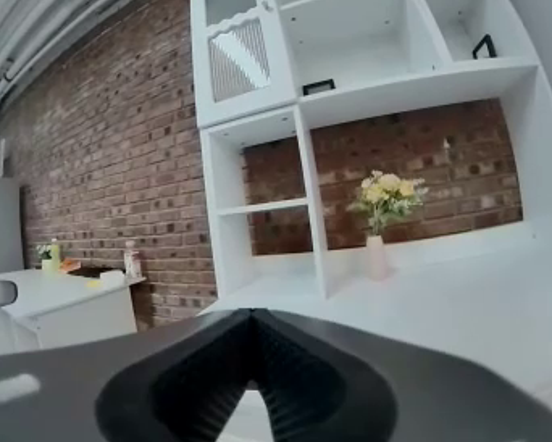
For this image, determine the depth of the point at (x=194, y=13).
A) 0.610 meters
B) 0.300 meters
A
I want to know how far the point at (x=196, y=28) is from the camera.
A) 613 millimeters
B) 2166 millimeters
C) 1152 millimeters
A
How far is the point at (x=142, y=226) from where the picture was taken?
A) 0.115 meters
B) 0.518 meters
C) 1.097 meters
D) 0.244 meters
C
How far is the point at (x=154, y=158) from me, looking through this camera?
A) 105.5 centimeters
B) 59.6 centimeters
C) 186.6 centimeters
A
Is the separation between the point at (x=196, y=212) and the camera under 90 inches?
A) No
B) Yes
B
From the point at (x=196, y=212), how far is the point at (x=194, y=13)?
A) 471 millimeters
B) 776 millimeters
B
